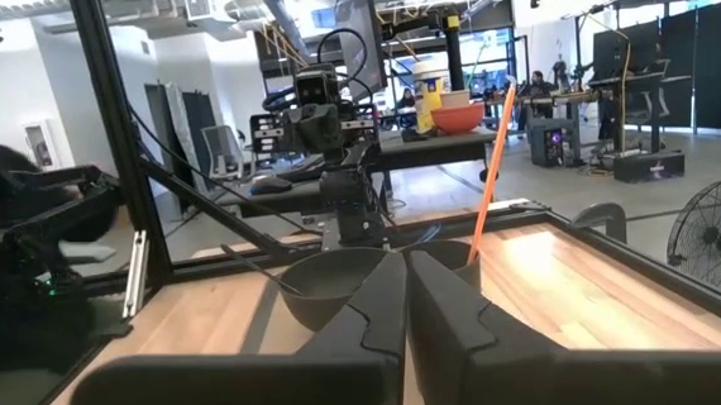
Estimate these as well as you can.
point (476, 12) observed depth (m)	5.207
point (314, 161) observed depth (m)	1.368
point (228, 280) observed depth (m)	0.736
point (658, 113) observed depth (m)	4.138
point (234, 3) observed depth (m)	5.049
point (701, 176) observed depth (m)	3.549
